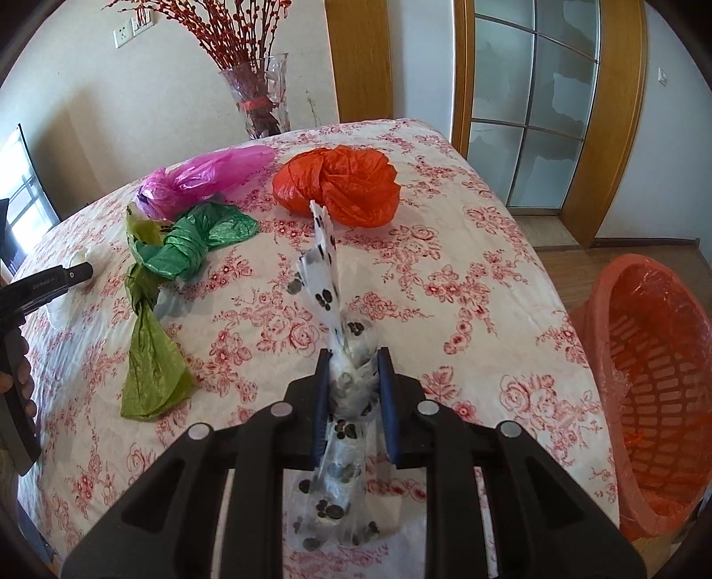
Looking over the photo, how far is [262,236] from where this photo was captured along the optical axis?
20.4 cm

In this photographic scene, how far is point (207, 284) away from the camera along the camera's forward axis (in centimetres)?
17.6

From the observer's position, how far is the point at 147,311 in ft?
0.463

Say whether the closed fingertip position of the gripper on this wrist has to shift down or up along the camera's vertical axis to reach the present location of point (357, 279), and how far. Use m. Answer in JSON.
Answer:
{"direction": "up", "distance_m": 0.043}

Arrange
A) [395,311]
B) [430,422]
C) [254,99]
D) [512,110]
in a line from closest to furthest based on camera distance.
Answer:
[430,422] < [395,311] < [254,99] < [512,110]

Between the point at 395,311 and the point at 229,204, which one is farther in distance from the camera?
the point at 229,204

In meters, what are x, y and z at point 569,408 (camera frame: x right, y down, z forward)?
(0.114, 0.062, 0.101)

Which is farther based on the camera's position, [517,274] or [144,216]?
[144,216]

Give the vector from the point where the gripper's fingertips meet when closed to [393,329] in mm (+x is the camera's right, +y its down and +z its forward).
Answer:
(20, -16, 15)

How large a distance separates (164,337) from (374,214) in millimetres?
153

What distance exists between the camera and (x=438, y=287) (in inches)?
6.27

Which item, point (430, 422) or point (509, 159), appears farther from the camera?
point (509, 159)

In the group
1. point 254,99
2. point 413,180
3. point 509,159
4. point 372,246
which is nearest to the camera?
point 372,246

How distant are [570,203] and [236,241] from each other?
1.801m

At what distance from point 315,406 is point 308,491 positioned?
0.044 metres

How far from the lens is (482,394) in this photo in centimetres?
11.6

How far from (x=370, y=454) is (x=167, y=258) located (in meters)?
0.170

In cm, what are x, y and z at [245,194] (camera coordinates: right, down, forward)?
(-11.2, -9.9, 25.3)

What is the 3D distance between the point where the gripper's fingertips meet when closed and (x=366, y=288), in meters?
0.051

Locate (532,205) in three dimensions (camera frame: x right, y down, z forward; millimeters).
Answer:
(1073, -515, 1333)

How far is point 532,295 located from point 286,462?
0.542 feet

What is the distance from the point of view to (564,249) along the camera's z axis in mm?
1206

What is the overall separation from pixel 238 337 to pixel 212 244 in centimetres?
9.7

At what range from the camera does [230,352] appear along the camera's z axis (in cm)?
14.1

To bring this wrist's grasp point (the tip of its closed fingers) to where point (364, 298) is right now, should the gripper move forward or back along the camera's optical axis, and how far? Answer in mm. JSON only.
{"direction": "forward", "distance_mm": 29}

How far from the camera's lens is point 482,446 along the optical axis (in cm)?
6.3

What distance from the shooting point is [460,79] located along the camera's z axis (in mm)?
590
